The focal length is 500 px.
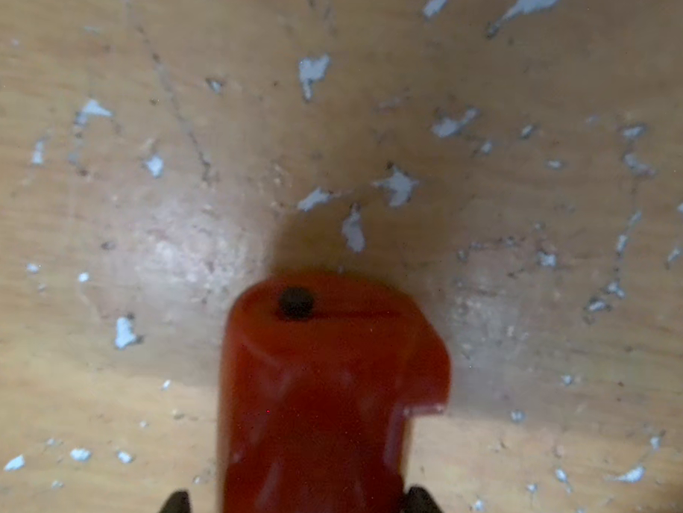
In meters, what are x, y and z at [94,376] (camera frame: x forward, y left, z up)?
(0.114, 0.060, -0.027)

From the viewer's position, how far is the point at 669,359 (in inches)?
4.54

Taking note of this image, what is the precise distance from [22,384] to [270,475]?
2.94 inches

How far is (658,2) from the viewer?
0.089m

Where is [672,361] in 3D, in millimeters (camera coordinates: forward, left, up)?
(116, -68, -20)

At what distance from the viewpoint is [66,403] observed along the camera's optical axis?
11.7cm

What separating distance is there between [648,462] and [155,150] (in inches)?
4.97

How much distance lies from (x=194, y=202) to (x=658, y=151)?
87 mm

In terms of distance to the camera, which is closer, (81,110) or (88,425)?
(81,110)

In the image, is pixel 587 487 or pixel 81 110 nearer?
pixel 81 110

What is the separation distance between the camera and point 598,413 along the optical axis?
12.0cm

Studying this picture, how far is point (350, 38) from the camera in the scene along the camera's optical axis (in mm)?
88

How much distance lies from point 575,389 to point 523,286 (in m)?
0.027

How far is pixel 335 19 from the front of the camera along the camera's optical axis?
0.087 m

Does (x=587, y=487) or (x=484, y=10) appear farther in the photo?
(x=587, y=487)

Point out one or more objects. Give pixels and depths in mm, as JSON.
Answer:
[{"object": "red flashlight", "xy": [312, 446], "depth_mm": 81}]

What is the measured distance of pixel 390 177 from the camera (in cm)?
9.8

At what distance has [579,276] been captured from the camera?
107 mm
